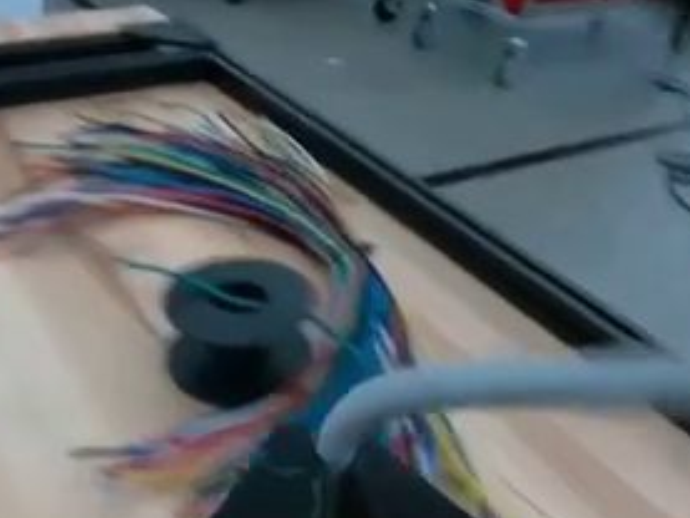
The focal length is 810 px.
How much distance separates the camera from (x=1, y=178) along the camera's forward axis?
0.47 m

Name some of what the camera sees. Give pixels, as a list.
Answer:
- thin white cord (576, 384)
- fanned coloured wires (198, 190)

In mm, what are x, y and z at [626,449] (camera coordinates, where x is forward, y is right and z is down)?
(361, 122, 84)

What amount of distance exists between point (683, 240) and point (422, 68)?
121.4 cm

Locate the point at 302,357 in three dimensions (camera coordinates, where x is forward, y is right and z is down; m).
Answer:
(0.357, -0.020, 0.044)

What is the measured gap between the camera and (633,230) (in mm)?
2186

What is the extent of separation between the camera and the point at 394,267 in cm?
45.4

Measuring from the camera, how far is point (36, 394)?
32.4 centimetres

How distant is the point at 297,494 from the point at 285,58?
296.6 cm

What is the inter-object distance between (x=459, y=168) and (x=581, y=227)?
0.39 meters

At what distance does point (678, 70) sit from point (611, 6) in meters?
0.41

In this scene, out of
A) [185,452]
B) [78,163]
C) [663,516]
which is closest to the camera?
[185,452]

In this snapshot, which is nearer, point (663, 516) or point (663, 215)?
point (663, 516)

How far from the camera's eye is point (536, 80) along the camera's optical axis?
3.08 m

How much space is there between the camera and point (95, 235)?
43.3 centimetres

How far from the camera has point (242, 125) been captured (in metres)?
0.56

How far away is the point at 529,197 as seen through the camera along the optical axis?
7.415 ft

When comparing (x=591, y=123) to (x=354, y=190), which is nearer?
(x=354, y=190)
